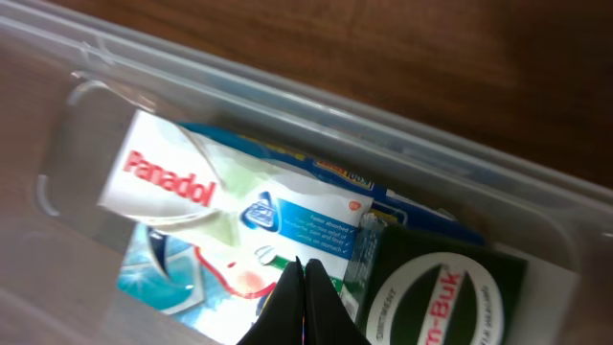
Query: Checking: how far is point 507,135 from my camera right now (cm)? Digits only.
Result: 17.2
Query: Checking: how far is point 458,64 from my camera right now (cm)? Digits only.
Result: 17.9
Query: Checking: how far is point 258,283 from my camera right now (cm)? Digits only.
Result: 15.8
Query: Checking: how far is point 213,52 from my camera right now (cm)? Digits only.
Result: 20.6
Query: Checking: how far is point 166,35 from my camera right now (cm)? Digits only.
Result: 21.3
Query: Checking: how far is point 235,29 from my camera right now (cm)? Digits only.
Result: 20.4
